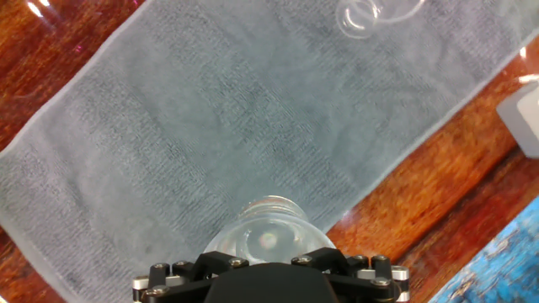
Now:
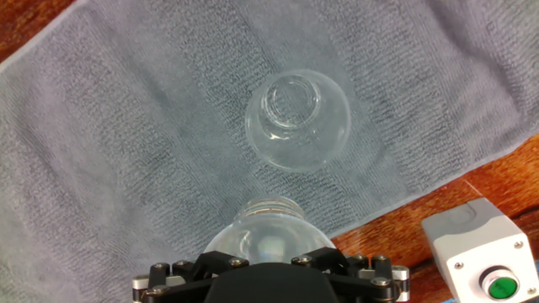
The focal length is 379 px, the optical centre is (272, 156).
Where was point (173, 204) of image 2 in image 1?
[271, 136]
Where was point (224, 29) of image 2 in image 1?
out of view
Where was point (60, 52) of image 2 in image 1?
[164, 15]
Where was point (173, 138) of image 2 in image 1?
[265, 71]
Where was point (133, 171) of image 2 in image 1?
[233, 109]
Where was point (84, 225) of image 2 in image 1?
[191, 176]
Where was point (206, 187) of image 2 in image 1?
[299, 113]
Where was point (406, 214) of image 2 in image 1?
[481, 105]
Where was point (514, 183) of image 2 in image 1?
out of view
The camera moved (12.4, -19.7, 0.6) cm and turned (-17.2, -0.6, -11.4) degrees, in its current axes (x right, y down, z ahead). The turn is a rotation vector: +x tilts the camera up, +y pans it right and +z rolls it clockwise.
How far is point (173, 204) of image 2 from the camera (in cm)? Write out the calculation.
Same point in image 1: (271, 136)
Lens distortion: small
Corrected for the turn = (271, 136) rotated by (17.2, 0.6, 11.4) degrees = (291, 18)
Shift in y = 18 − 204 = -186 px
Pixels from centre = 18 − 156 = -138 px
Depth = (focal length × move down − pixels from centre × move ahead) / shift = (379 × (-19.7) − (-138) × 0.6) / (-186) = (-7466.3 − (-82.8)) / (-186) = -7383.5 / (-186) = 39.7 cm
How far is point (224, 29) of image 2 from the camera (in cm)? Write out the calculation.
Same point in image 1: out of view, so can't triangulate
Depth by eye ≈ 33.7 cm
